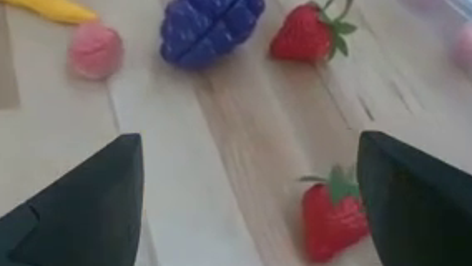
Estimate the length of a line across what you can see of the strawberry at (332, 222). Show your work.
Physical size ≈ 3.2 cm
Opposite edges: (320, 178), (340, 252)
Apparent size = √((340 - 320)² + (252 - 178)²) = 77 px
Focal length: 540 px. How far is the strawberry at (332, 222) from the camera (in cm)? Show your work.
Depth = focal length × physical size / apparent size = 540 × 3.2 / 77 = 22.4 cm
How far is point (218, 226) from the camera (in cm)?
24.6
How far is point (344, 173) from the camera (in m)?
0.276
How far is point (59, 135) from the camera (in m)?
0.259
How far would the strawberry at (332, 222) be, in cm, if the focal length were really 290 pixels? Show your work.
Depth = focal length × physical size / apparent size = 290 × 3.2 / 77 = 12.1 cm
